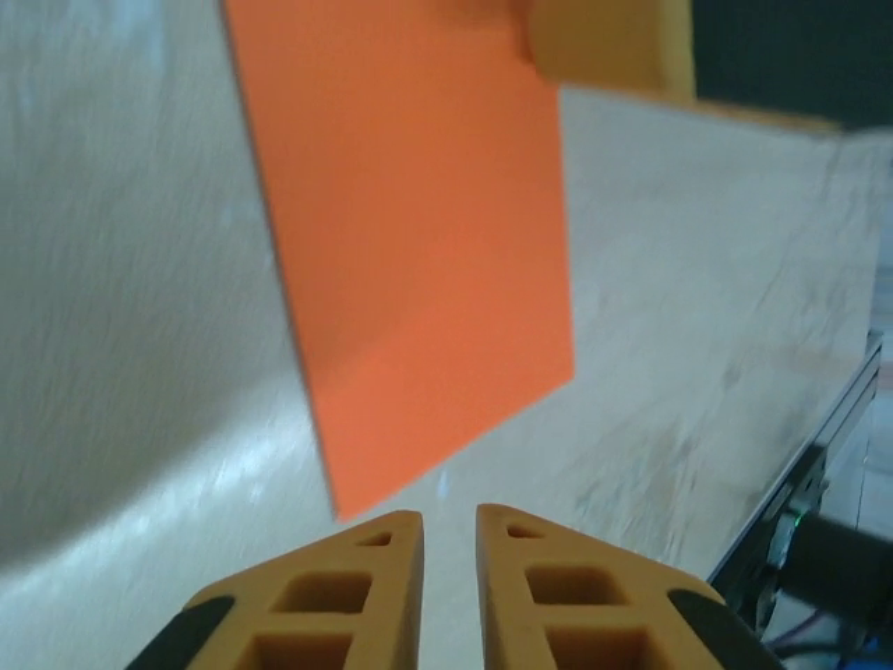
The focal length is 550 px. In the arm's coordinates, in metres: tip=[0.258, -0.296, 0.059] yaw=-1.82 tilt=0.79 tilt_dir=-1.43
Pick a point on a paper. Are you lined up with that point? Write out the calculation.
Paper: at (420, 237)
Where the gripper would land if lowered straight down: (314, 454)
Gap right in the picture ≈ 0.031 m
Gap up in the picture ≈ 0.049 m
Picture right, in the arm's axes = (cos(yaw), sin(yaw)) = (cos(-1.82), sin(-1.82)) = (-0.247, -0.969)
Picture up, in the arm's axes = (-sin(yaw), cos(yaw)) = (0.969, -0.247)
Move = gap right * picture right + gap up * picture up = 0.031 * (-0.247, -0.969) + 0.049 * (0.969, -0.247) = (0.040, -0.042) m
New position = tip + move = (0.258, -0.296) + (0.040, -0.042) = (0.298, -0.338) m
Length of the move = sqrt(0.040^2 + (-0.042)^2) = 0.058 m
Lined up (within 0.02 m)? 0.058 >= 0.02, so no
